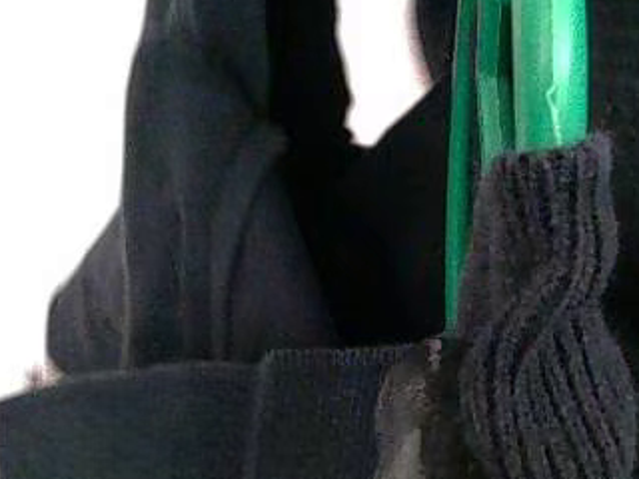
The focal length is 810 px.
### What's the camera depth reading for the spot at <564, 20>? Roughly is fine.
8 cm.

### Which has the larger distance to the camera, the spot at <526, 442> or the spot at <364, 392>?
The spot at <364, 392>.

### what is distance of the spot at <534, 236> to the camera
Roughly is fine.
7 cm.

### Estimate the camera's range to the spot at <580, 20>. Roughly is fine.
8 cm.

### What is the depth value of the spot at <628, 156>? Roughly is fine.
8 cm.

### Find the distance between the spot at <282, 450> and the camera. Roughly is fine.
12 cm.

